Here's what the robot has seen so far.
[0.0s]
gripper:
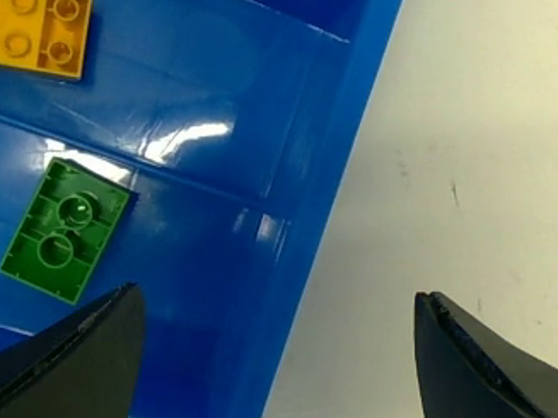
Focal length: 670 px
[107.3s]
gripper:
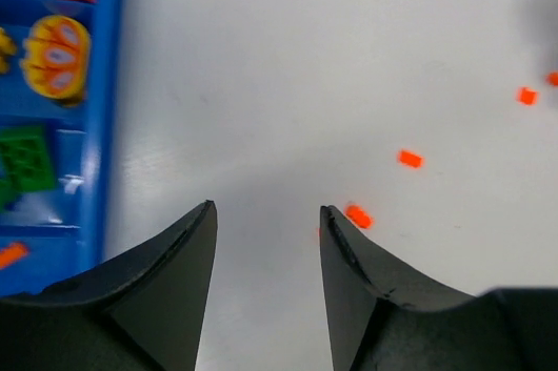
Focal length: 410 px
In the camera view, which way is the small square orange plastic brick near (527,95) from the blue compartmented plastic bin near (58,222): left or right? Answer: Right
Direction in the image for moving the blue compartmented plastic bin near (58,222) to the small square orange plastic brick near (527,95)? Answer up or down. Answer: Up
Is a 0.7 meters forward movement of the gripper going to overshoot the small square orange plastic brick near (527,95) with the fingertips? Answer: Yes
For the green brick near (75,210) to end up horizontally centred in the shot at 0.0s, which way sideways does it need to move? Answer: Right
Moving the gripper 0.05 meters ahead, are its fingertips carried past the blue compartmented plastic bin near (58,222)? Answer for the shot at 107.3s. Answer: No
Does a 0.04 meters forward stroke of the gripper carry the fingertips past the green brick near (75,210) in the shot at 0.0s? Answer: No
